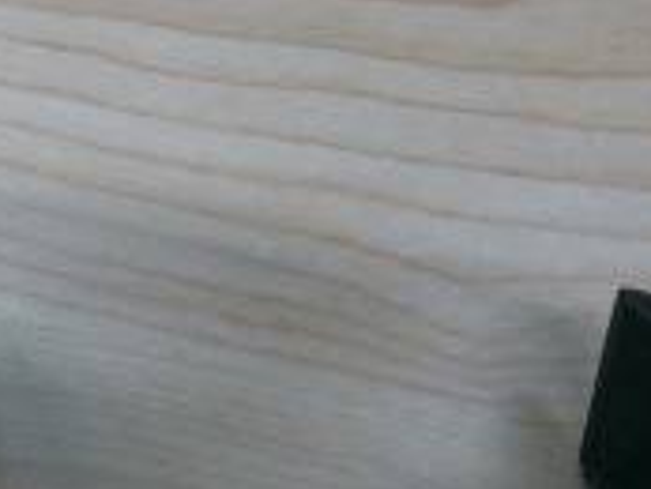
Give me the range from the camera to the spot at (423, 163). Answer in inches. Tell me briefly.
The estimated depth of the spot at (423, 163) from the camera is 5 in.
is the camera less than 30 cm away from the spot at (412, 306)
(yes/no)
yes
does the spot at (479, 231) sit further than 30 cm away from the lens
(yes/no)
no
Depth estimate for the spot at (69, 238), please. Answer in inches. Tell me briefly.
The spot at (69, 238) lies at roughly 4 in from the camera.
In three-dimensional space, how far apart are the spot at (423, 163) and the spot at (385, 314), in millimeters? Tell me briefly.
The Euclidean distance from the spot at (423, 163) to the spot at (385, 314) measures 26 mm.
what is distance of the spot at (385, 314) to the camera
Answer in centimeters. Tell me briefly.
The depth of the spot at (385, 314) is 11 cm.
